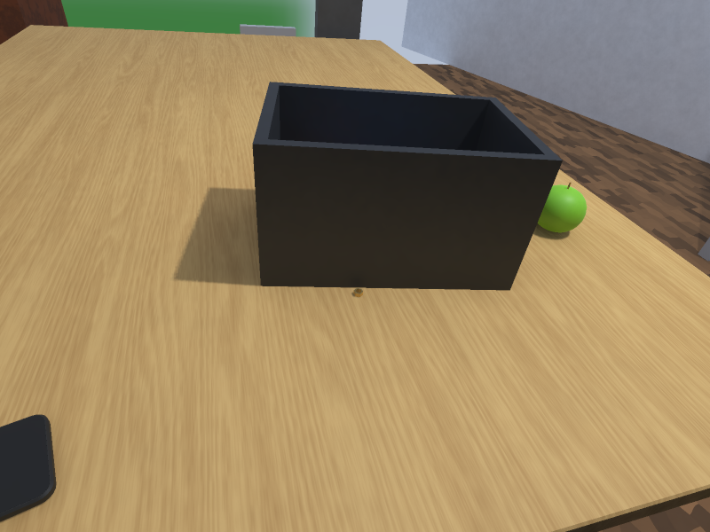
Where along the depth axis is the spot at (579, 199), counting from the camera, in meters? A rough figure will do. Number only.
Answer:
0.61
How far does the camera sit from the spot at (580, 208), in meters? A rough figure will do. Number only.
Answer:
0.61
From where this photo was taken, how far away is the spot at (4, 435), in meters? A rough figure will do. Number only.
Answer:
0.33
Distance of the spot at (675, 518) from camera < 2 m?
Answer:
yes
